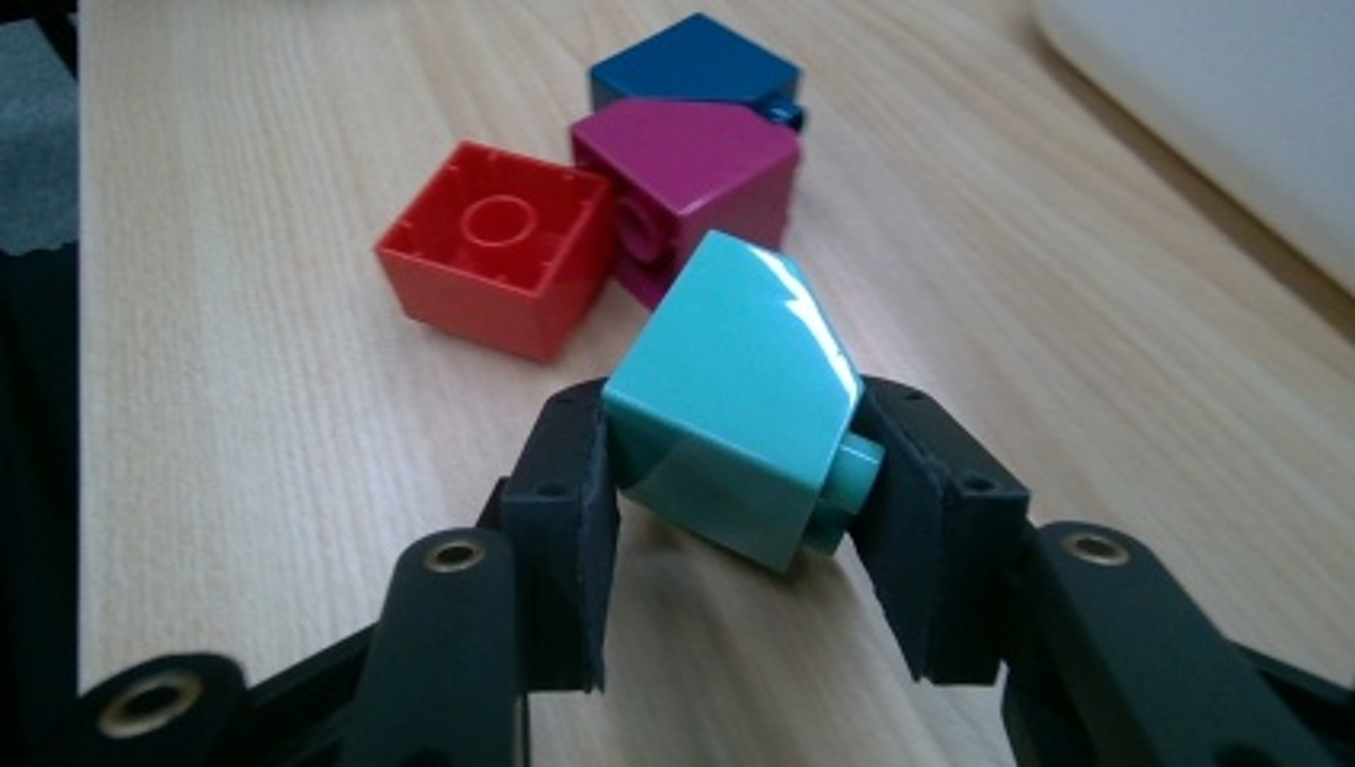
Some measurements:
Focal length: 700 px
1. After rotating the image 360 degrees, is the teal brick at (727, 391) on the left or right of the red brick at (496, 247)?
right
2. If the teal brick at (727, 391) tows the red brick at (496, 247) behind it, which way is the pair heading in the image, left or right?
right
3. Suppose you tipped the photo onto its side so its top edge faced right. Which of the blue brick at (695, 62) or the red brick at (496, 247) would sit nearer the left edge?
the red brick
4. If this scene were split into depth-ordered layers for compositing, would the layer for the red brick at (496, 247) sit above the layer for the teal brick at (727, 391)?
no
